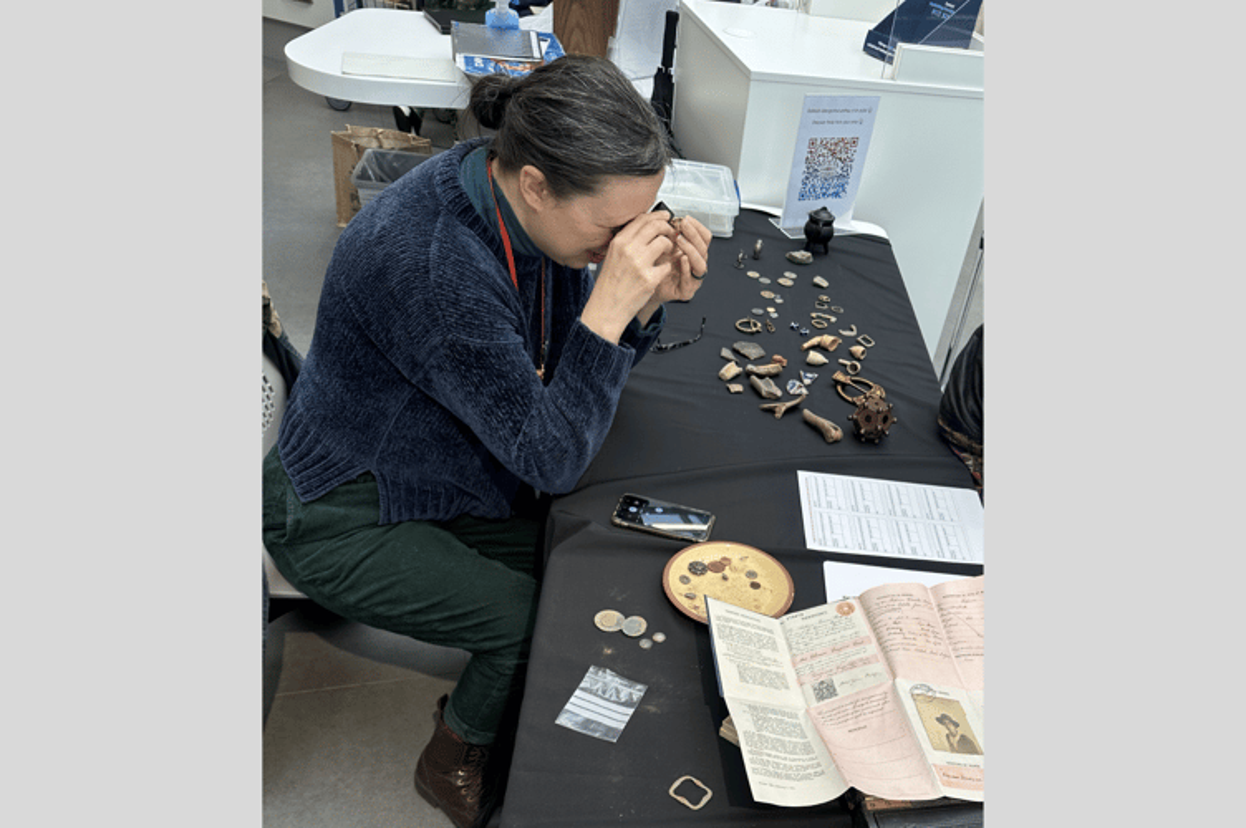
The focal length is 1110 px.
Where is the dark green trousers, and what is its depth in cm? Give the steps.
Pixel: (416, 583)
Edges: (264, 487), (526, 653)
Apparent span = √((526 - 264)² + (653 - 487)²) = 310 px
Physical span ≈ 46.2 cm
Depth = focal length · physical span / apparent span = 1110 · 46.2 / 310 = 165.4 cm
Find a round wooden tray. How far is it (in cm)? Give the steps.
Pixel: (726, 580)
Edges: (663, 573), (794, 587)
Apparent span = √((794 - 663)² + (587 - 573)²) = 132 px
Physical span ≈ 16.1 cm
Depth = focal length · physical span / apparent span = 1110 · 16.1 / 132 = 135.4 cm
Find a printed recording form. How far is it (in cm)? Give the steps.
Pixel: (890, 519)
Edges: (801, 505), (981, 530)
Apparent span = √((981 - 801)² + (530 - 505)²) = 182 px
Physical span ≈ 25.0 cm
Depth = focal length · physical span / apparent span = 1110 · 25.0 / 182 = 152.5 cm
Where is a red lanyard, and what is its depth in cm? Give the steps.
Pixel: (512, 269)
Edges: (486, 161), (544, 378)
Apparent span = √((544 - 486)² + (378 - 161)²) = 225 px
Physical span ≈ 31.9 cm
Depth = focal length · physical span / apparent span = 1110 · 31.9 / 225 = 157.4 cm
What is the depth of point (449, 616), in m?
1.636
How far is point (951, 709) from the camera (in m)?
1.123
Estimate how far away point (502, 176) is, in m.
1.548
